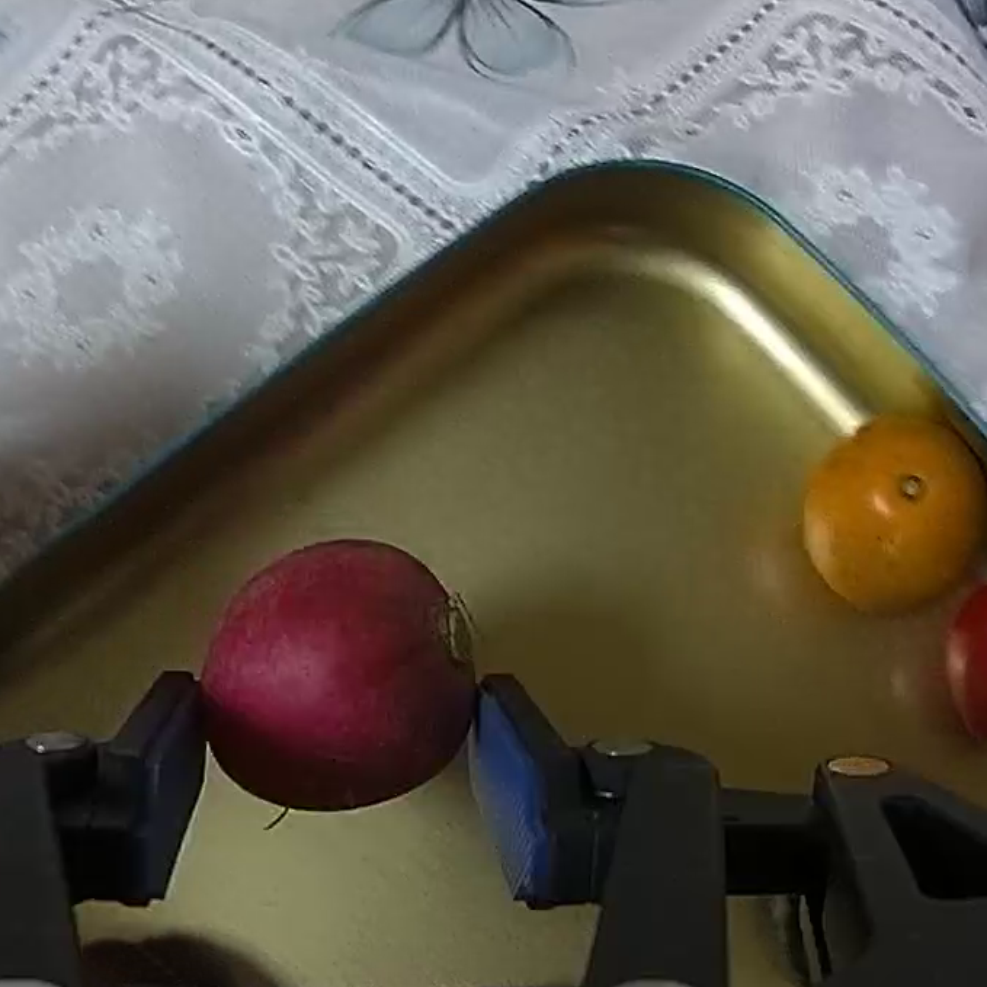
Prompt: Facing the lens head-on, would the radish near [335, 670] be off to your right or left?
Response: right

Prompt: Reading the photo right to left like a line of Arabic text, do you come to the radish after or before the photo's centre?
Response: after

